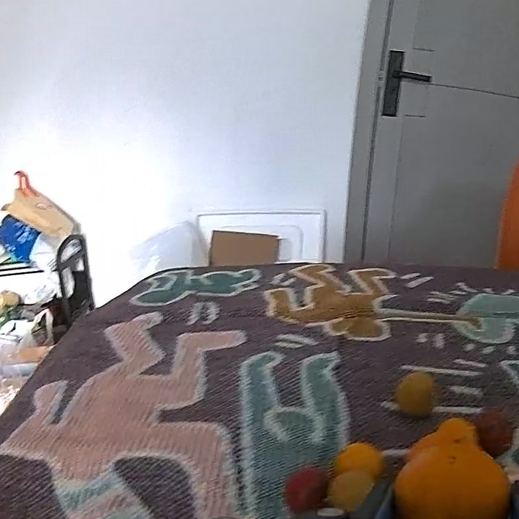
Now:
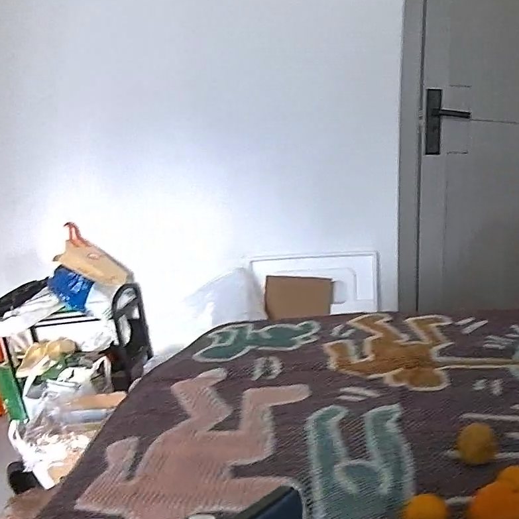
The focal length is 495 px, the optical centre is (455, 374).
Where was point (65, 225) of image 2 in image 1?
[16, 174]
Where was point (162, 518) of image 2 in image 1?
[86, 463]
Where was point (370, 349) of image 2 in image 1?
[311, 298]
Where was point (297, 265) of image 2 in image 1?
[244, 221]
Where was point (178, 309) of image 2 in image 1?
[123, 261]
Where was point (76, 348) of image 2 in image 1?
[19, 301]
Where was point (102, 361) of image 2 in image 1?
[44, 314]
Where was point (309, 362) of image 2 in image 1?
[248, 308]
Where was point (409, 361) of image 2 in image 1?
[350, 311]
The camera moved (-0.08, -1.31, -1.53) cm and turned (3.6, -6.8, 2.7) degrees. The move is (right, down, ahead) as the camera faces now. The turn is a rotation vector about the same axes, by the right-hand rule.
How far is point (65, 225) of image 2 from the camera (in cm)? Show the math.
Match in image 1: (16, 174)
Lens distortion: too large to triangulate
Depth by eye ≈ 137.0 cm
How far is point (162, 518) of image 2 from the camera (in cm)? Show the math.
Match in image 1: (86, 463)
Lens distortion: too large to triangulate
Depth by eye ≈ 24.8 cm
